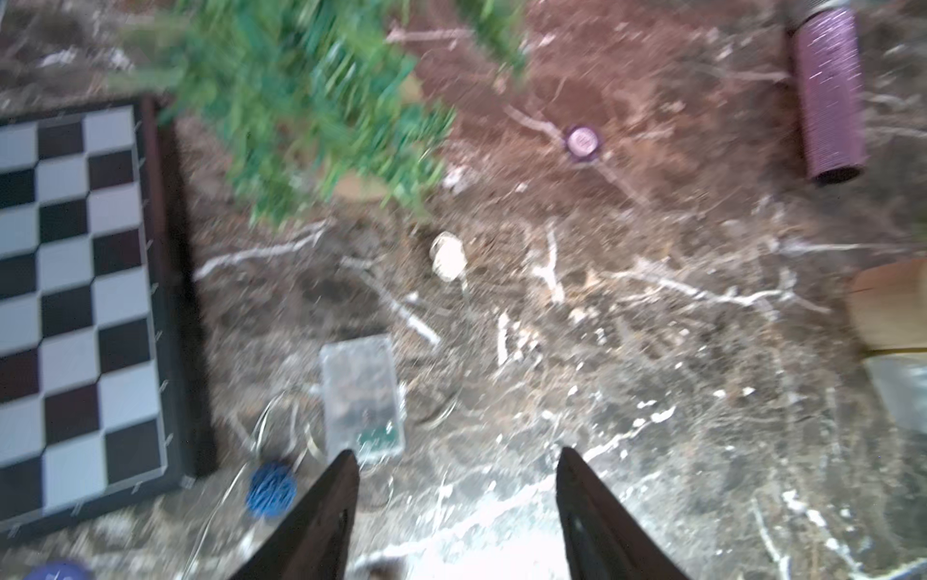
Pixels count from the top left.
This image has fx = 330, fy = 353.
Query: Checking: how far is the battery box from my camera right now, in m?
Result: 0.233 m
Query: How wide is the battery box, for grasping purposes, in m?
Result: 0.056 m
